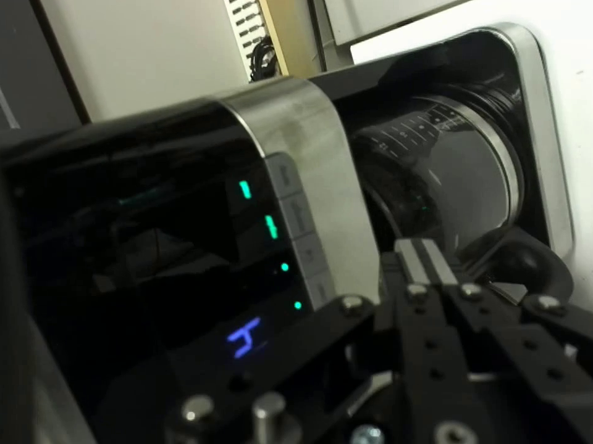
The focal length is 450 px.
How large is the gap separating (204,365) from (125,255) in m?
0.048

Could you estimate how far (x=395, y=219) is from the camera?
26.5 cm

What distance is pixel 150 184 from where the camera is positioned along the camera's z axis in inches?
6.15

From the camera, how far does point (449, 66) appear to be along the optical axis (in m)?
0.347

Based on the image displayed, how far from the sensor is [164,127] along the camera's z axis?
0.541 feet

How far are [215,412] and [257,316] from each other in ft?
0.284

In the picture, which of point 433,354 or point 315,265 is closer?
point 433,354

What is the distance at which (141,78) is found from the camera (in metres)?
0.514

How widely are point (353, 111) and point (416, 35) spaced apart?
16.0cm

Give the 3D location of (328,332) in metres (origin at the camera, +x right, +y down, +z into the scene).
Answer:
(0.008, 0.026, 0.108)

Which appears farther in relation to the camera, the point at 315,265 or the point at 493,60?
the point at 493,60

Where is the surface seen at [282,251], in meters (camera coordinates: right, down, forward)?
(-0.005, 0.012, 0.175)

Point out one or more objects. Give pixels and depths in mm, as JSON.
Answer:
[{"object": "carafe handle", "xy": [531, 265], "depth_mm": 308}]

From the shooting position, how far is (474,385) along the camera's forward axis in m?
0.088

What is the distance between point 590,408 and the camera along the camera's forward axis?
0.242 feet

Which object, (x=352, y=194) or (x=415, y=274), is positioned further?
(x=352, y=194)

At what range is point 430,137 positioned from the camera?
30.2cm

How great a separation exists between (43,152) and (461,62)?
29.9 cm
